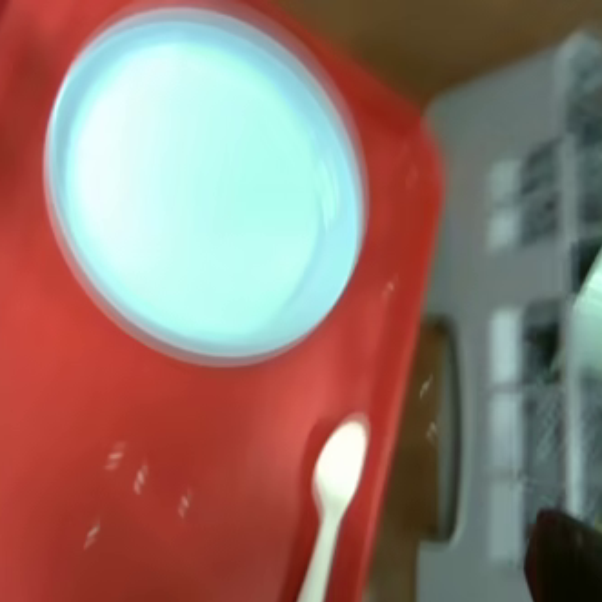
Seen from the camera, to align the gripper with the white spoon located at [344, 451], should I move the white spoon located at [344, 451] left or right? left
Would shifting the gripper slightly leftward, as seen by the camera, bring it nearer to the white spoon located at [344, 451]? no
